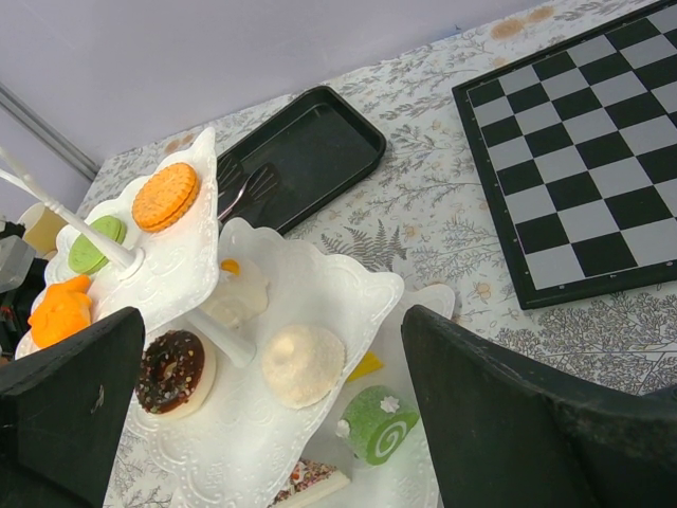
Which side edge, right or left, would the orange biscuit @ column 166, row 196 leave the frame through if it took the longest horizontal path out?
right

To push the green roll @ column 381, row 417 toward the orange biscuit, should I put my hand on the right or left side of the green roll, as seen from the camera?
right

